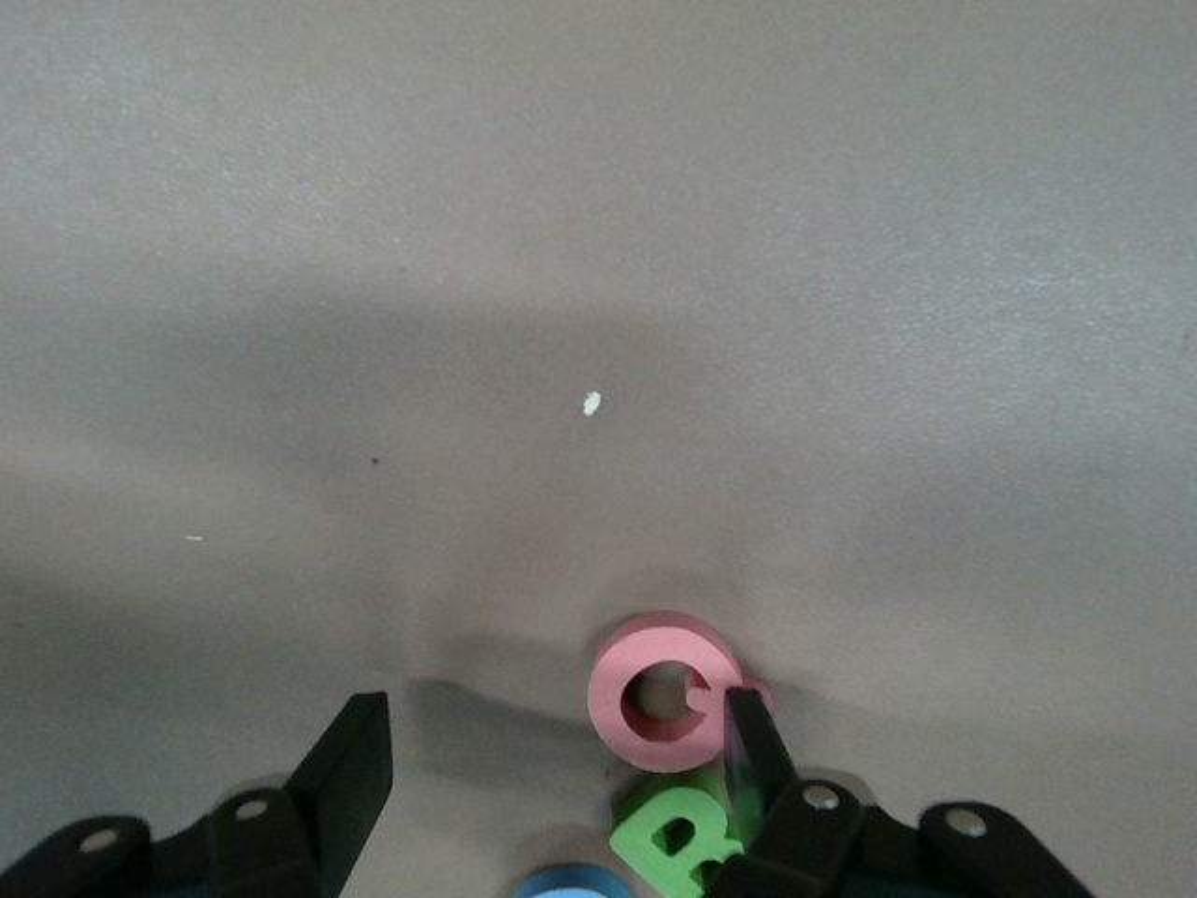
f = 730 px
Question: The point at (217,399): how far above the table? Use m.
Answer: 0.000 meters

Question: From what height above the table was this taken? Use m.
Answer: 0.148 meters

